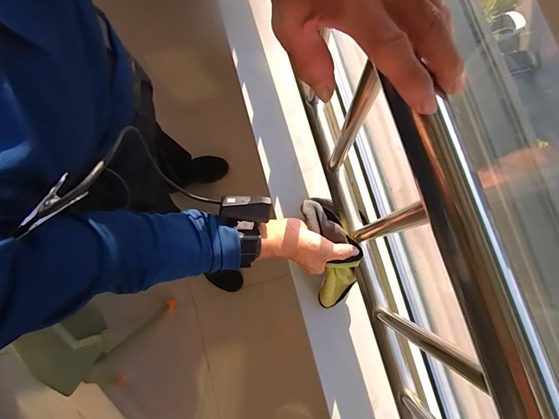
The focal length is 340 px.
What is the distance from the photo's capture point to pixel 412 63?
196 mm

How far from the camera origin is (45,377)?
109.3 centimetres

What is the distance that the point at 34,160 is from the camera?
0.218 metres

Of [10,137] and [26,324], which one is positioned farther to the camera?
[26,324]

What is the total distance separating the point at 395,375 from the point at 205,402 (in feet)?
3.422

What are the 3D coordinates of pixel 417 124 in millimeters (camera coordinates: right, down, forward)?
(93, -57, 230)

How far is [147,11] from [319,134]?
1875 mm

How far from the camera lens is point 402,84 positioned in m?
0.203

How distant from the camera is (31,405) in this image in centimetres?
133.8

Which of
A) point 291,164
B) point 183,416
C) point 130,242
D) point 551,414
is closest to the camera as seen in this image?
point 551,414

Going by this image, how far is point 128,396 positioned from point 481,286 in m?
1.500

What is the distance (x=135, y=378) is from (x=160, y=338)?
18.7cm

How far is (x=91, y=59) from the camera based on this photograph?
31.6cm

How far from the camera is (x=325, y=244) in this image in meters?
0.515

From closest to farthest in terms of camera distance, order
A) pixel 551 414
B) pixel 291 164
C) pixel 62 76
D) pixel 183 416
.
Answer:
1. pixel 551 414
2. pixel 62 76
3. pixel 291 164
4. pixel 183 416

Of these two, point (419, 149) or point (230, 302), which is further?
point (230, 302)

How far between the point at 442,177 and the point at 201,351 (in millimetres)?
1359

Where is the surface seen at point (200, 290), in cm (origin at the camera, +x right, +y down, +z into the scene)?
(-33.1, 33.8, 143.3)

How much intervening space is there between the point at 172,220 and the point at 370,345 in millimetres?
426

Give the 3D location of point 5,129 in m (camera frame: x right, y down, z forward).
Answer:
(-0.163, -0.048, 0.204)

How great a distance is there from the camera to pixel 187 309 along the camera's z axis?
4.622 ft

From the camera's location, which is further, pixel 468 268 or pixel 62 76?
pixel 62 76

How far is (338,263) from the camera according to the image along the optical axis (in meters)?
0.538
